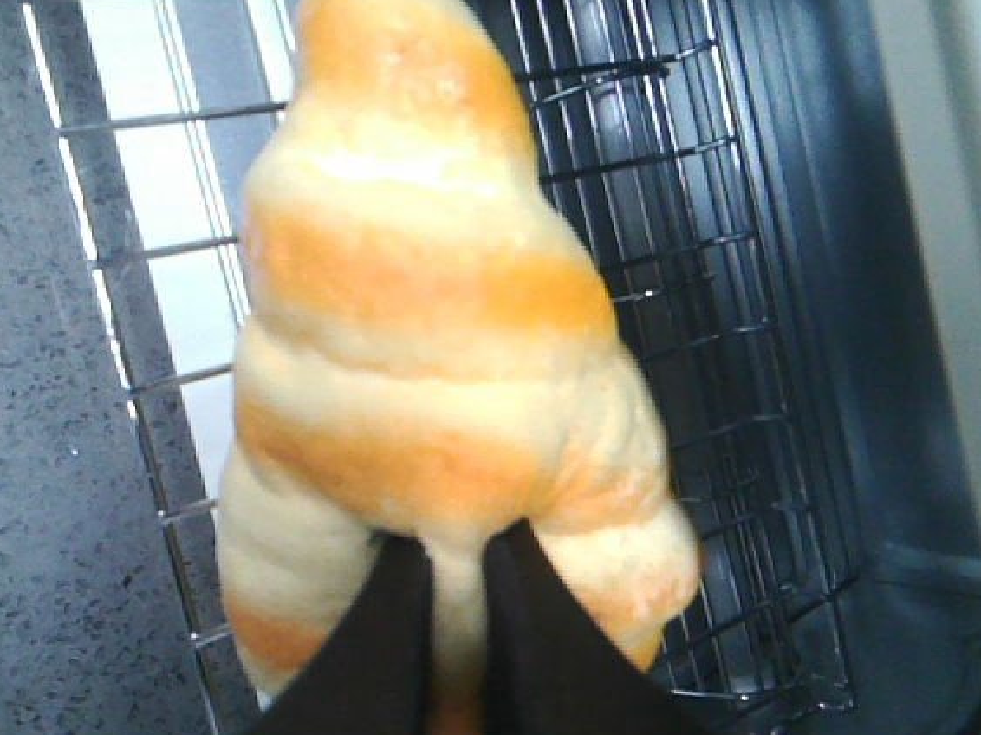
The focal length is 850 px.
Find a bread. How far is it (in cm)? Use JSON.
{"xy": [442, 387], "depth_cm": 10.3}
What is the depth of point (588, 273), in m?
0.116
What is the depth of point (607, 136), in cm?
27.9
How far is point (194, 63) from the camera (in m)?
0.191
